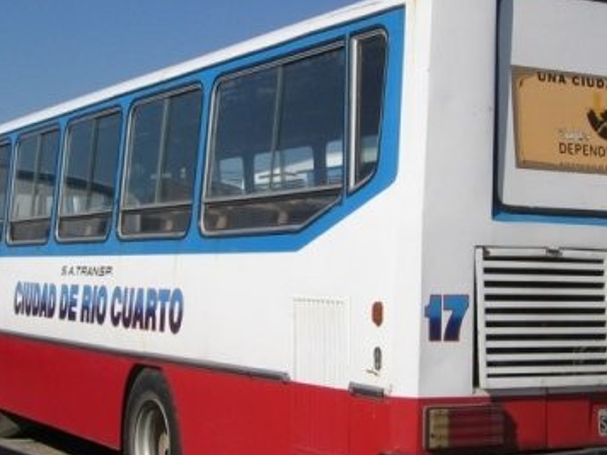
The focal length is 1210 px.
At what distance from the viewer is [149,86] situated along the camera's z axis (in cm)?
859

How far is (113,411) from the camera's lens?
8.71 m

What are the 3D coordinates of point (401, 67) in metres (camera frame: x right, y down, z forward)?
(0.49, -0.79, 5.99)

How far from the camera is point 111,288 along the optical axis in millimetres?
8777

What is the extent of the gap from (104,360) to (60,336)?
971 mm

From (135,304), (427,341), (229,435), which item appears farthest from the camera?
(135,304)

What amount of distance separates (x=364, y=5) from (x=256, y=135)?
3.89 ft

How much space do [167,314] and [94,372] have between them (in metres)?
1.42

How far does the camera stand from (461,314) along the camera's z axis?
577cm

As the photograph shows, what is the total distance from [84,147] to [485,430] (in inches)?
193

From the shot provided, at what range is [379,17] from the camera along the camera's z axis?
617 centimetres

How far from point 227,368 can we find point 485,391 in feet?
6.17

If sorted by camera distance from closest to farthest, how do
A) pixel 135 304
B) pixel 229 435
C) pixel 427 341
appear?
pixel 427 341, pixel 229 435, pixel 135 304

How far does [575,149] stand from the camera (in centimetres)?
634

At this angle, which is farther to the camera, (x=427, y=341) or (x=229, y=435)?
(x=229, y=435)

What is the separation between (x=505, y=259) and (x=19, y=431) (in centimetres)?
748

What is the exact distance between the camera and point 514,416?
19.3ft

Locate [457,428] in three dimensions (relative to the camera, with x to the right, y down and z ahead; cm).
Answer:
(73, 95, 569)

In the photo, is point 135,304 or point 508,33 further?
point 135,304

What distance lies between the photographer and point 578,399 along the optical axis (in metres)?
6.08

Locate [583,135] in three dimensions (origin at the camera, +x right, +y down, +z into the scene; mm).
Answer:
(1481, -486, 6375)

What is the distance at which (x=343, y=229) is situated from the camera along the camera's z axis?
6178 mm

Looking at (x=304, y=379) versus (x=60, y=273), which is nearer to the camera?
(x=304, y=379)
